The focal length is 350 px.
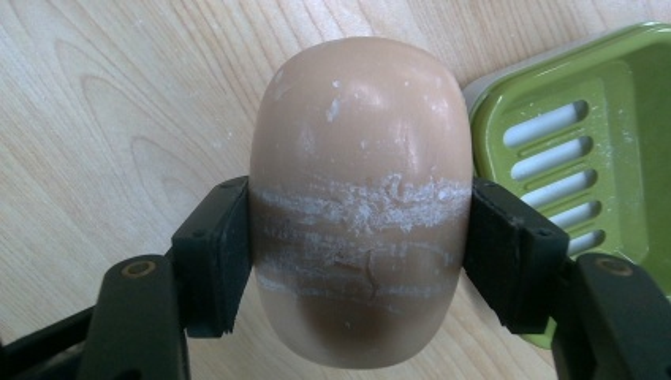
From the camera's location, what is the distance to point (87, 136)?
0.473ft

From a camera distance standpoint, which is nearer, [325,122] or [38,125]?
[325,122]

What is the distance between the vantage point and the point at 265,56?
0.467 feet

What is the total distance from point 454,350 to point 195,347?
144mm

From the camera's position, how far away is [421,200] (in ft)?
0.221

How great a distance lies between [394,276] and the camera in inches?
2.77

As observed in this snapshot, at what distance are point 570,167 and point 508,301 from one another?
12.4 centimetres

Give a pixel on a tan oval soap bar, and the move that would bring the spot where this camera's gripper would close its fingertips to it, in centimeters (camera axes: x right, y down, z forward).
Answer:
(356, 197), offset (-0.5, -0.5, -4.6)

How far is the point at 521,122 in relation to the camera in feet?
0.507

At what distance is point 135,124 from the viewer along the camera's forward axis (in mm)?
145

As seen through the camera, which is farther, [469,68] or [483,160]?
[469,68]

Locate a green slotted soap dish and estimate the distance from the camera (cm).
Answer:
(586, 149), 16.1 cm

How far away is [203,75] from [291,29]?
0.041 m

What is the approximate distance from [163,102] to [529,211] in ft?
0.458

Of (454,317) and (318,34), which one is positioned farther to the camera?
(454,317)

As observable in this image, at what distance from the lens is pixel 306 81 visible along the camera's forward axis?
0.222ft

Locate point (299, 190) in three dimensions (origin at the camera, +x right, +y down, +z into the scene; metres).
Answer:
(-0.007, 0.000, 0.068)

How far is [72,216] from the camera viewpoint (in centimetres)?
15.2

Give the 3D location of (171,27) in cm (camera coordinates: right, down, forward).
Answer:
(-6.5, -6.5, 13.6)
